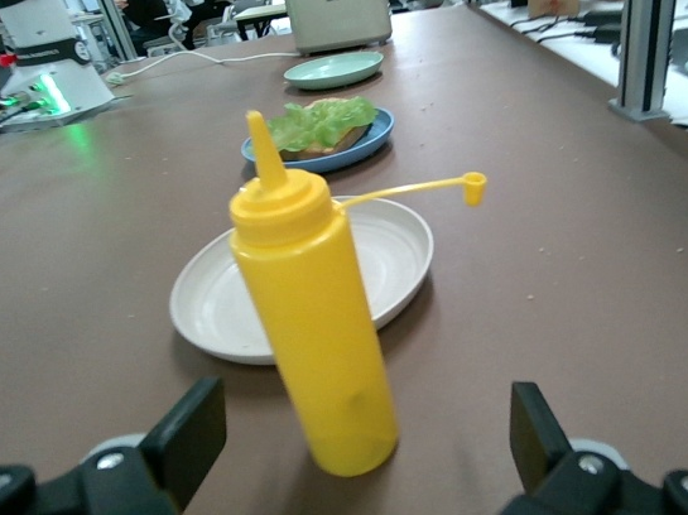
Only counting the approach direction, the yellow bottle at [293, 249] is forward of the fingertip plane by 18 millimeters.
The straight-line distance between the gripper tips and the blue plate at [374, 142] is 436 millimeters.
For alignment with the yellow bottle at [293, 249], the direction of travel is left.
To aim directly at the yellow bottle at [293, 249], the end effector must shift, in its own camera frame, up.
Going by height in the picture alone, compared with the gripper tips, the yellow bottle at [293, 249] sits higher.
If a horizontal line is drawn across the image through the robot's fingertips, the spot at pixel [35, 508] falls below it.
